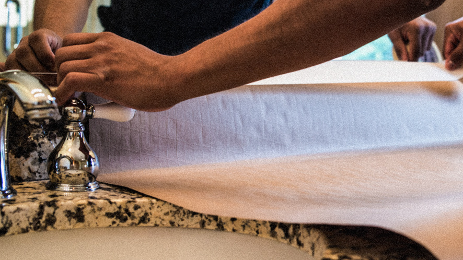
Measured from the camera, the faucet base at pixel column 72, row 187 is 871 millimeters away.
The chrome faucet handle at pixel column 76, row 148 lies at roughly 870 millimeters from the camera.
Relative to the camera, point column 0, row 59 sits at a depth of 878 millimeters.
Measured from the camera, point column 59, row 240 is 835 millimeters away.
Measured in 3D, the distance from point column 194, row 232 to the chrome faucet handle at pixel column 76, row 148 is 160 millimeters.
Of point column 183, row 138 and point column 194, row 232, the more distant from the viewpoint is point column 183, row 138.
